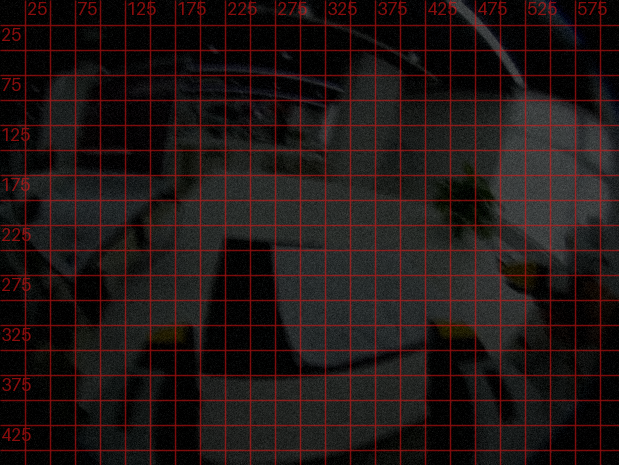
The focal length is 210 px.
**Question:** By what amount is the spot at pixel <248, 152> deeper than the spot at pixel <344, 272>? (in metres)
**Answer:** 1.76 meters

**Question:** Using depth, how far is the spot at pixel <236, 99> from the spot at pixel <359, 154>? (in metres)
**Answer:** 5.19 meters

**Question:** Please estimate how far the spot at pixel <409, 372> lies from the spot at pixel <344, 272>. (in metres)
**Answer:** 0.24 meters

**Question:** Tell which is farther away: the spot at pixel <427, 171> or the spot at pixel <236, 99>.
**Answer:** The spot at pixel <236, 99>

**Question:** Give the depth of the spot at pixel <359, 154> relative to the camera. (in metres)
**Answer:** 2.86 meters

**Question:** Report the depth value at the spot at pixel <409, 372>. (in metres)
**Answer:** 0.23 meters

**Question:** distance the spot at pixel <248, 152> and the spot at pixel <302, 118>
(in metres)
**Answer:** 4.83 meters

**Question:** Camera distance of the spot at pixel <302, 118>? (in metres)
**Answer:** 6.06 meters

